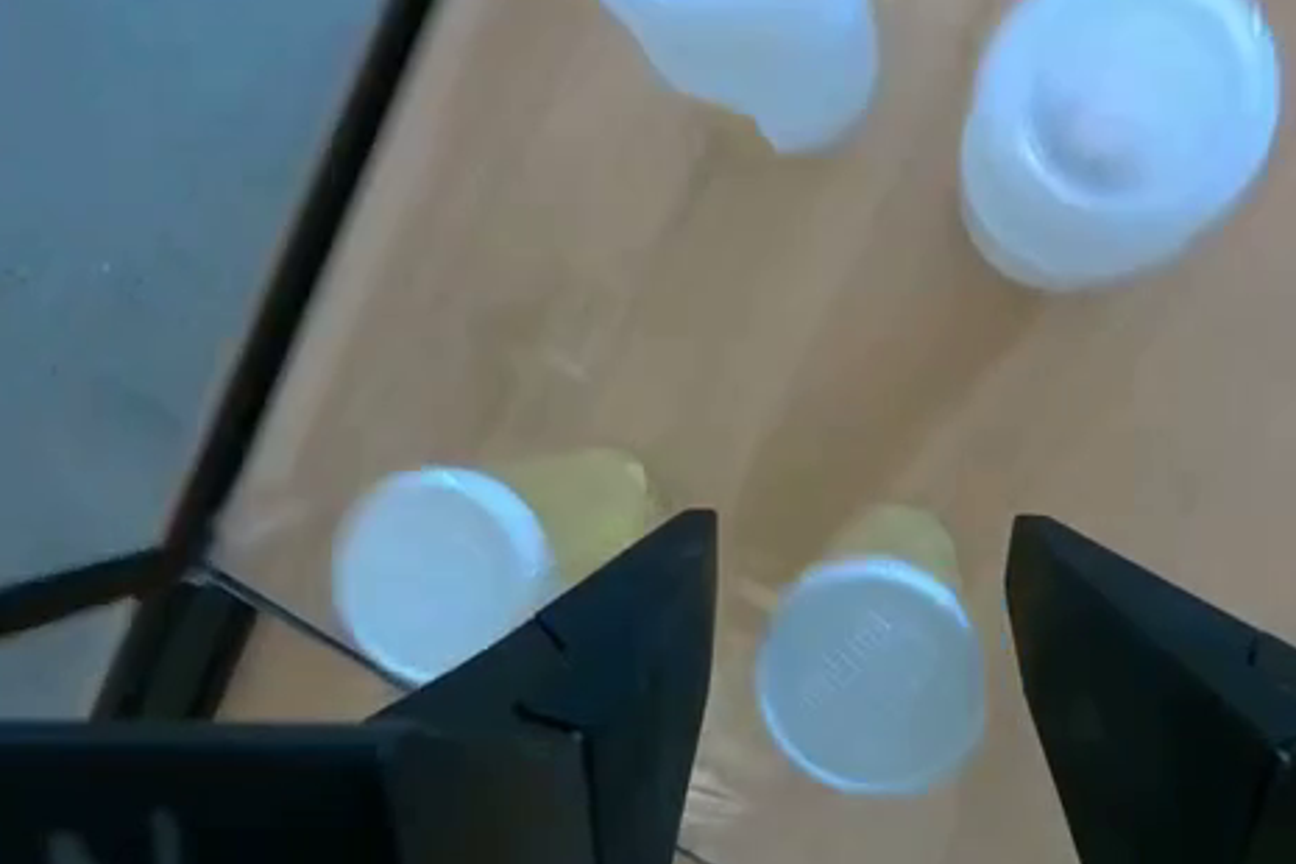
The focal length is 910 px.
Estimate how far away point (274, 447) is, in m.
0.180
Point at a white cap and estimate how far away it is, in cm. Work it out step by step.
Pixel: (868, 675)
Opposite edges: (870, 558), (870, 792)
Apparent size = 792 - 558 = 234 px
Real size ≈ 2.7 cm
Depth = focal length · real size / apparent size = 910 · 2.7 / 234 = 10.5 cm
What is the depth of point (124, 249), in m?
0.809
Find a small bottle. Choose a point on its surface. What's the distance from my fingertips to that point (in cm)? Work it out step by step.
Where the fingertips would meet: at (869, 558), depth ≈ 11.0 cm
Small bottle: at (1121, 124), depth ≈ 9.8 cm
Ahead = object depth - fingertip depth = 9.8 - 11.0 = -1.2 cm
Right of the fingertips ≈ 2.7 cm
Down from the fingertips ≈ -4.9 cm
Distance = √(ahead² + right² + down²) = √((-1.2)² + 2.7² + (-4.9)²) = 5.7 cm
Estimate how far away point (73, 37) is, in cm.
80.5
